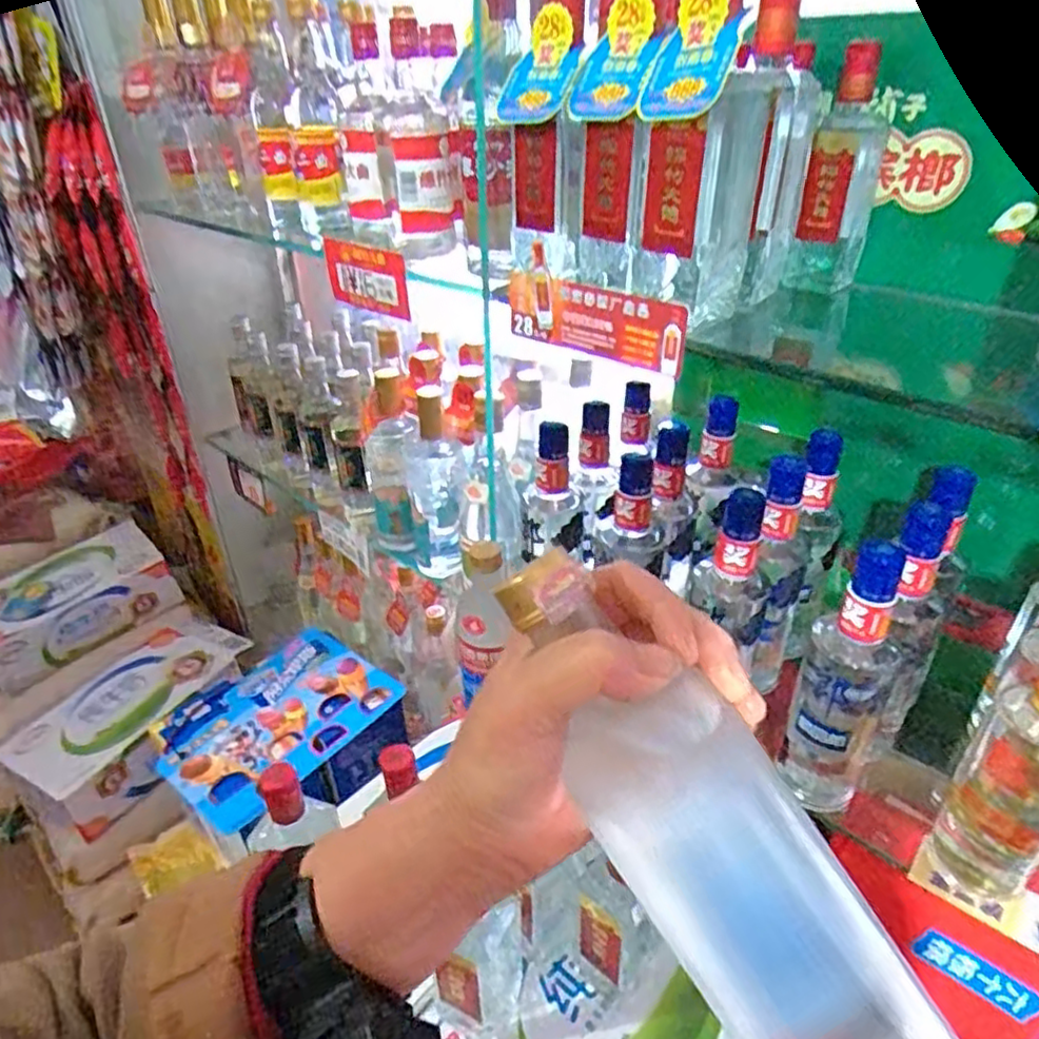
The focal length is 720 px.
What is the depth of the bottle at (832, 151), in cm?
62.4
